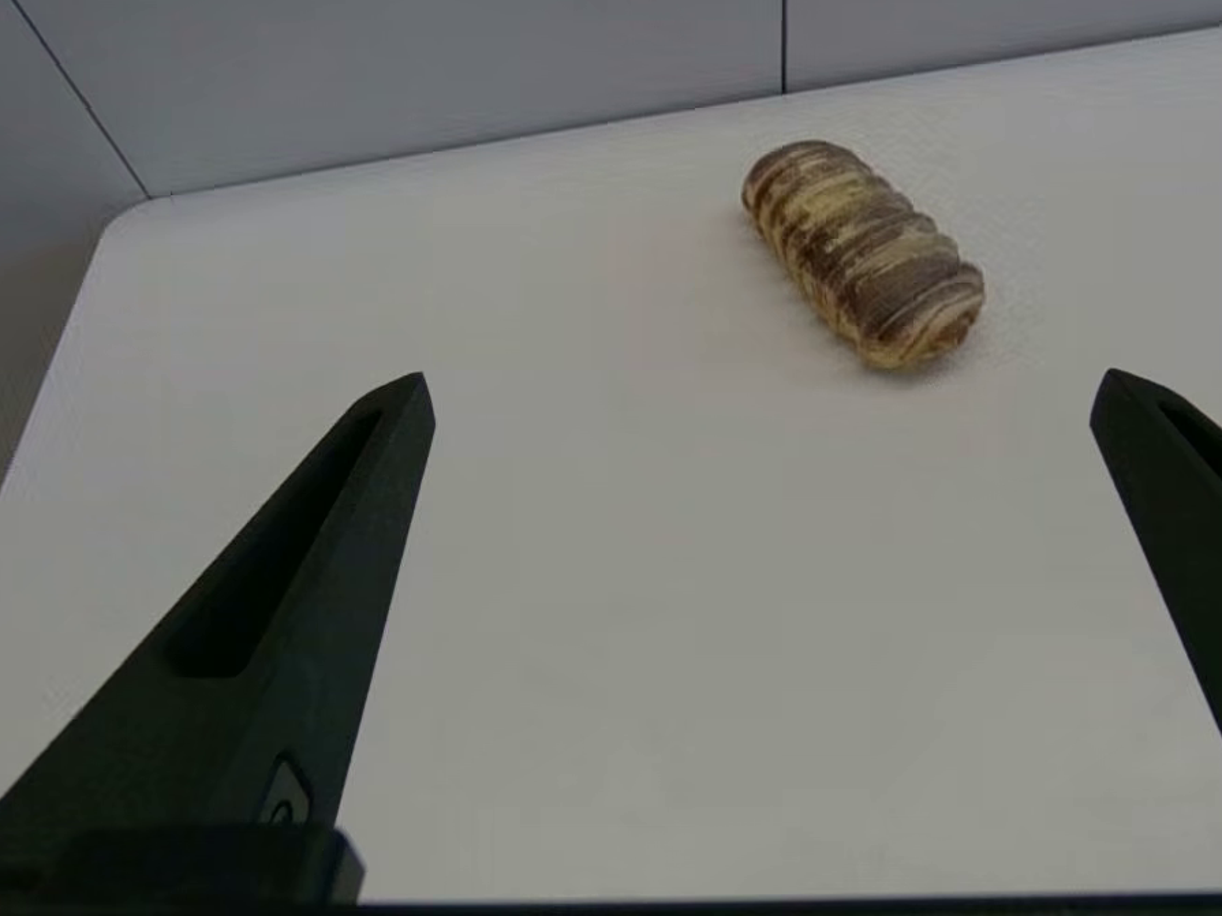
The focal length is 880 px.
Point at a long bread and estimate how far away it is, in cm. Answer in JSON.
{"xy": [863, 253], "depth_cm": 40.7}
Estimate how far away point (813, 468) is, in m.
0.384
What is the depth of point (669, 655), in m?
0.336
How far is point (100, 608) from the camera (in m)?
0.365
